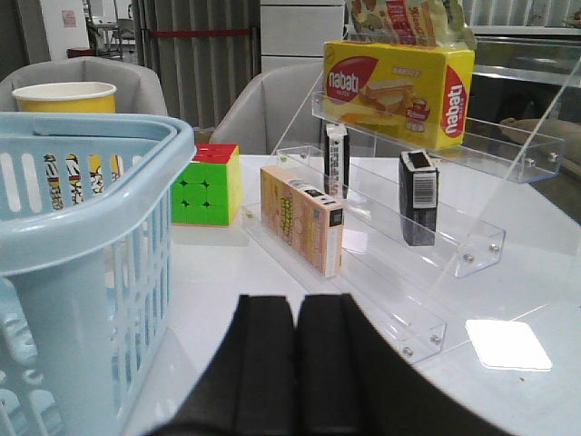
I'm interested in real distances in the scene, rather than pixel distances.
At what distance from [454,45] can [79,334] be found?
415mm

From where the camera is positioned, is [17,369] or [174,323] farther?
[174,323]

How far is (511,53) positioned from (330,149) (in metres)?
0.19

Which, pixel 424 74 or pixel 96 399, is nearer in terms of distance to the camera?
pixel 96 399

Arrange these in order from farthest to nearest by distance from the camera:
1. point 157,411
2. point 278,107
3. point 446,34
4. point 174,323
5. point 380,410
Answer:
point 278,107 > point 446,34 > point 174,323 > point 157,411 > point 380,410

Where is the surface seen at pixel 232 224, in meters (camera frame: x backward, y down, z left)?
(-0.618, 0.024, 0.076)

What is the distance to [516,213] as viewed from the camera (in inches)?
25.97

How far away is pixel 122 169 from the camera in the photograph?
394 millimetres

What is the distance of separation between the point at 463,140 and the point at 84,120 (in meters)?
0.35

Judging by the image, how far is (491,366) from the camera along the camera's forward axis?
376 mm

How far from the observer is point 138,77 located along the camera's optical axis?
3.441 ft

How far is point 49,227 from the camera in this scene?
0.19m

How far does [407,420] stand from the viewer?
0.227 feet

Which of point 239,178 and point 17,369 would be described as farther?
point 239,178

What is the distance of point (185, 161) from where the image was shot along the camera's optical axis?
320 mm

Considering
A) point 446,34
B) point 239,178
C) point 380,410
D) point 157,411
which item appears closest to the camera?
point 380,410

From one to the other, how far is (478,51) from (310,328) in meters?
0.43

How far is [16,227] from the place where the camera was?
184 millimetres

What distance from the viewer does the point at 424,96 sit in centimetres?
43.0

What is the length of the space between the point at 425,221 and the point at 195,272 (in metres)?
0.26

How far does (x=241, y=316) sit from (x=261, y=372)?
0.02m

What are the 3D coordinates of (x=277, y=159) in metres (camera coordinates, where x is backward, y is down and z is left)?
(-0.605, -0.065, 0.014)

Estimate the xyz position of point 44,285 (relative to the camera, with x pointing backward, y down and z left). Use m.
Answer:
(-0.208, 0.036, 0.112)
